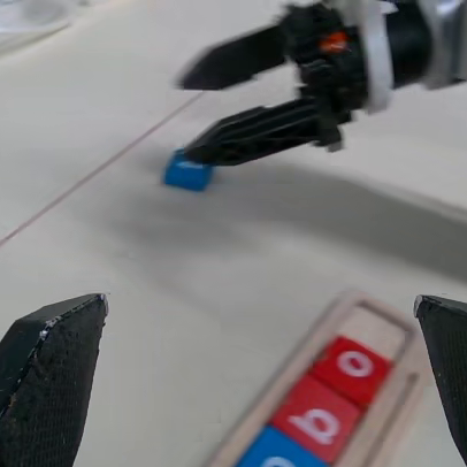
Prompt: Give your best guess for how wide the red tile at (x=314, y=416) is. Don't use digits.
Response: three centimetres

Prompt: What's the camera depth reading for the red tile at (x=314, y=416)? Don't use digits.
Response: twenty centimetres

